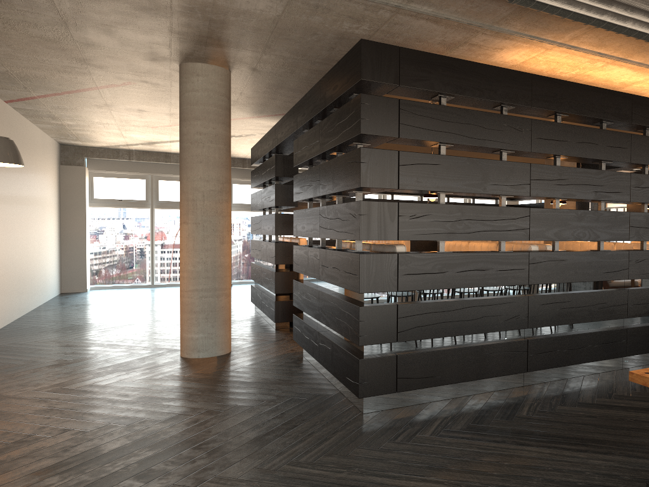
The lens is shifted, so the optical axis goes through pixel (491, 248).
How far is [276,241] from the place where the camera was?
7440 mm

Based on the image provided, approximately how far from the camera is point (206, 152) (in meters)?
5.55

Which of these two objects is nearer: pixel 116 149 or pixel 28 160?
pixel 28 160

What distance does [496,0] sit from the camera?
395 cm

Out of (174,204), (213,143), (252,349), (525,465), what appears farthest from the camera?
(174,204)

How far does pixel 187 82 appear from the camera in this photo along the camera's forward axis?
5505mm

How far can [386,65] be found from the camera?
389 centimetres

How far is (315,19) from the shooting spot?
4346 millimetres

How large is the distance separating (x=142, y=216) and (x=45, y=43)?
8.29 metres

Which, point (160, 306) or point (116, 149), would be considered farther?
point (116, 149)

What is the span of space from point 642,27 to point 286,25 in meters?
2.94

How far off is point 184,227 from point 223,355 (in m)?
1.42

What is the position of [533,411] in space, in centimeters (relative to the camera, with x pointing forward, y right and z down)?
(403, 33, 124)

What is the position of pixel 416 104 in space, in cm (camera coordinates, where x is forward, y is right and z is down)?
(402, -58, -110)

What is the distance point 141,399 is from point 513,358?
9.91 ft

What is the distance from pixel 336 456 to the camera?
319 centimetres

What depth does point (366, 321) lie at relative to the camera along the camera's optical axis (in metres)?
3.88

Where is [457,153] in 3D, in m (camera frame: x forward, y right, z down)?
(8.95, -0.59, -1.61)

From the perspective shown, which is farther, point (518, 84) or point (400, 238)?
point (518, 84)

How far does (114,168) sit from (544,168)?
11.4 metres

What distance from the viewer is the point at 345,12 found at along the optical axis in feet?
13.7

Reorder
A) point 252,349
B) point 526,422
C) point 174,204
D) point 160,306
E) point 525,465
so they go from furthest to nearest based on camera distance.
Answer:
point 174,204 → point 160,306 → point 252,349 → point 526,422 → point 525,465

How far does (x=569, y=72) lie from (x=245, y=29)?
10.4 feet
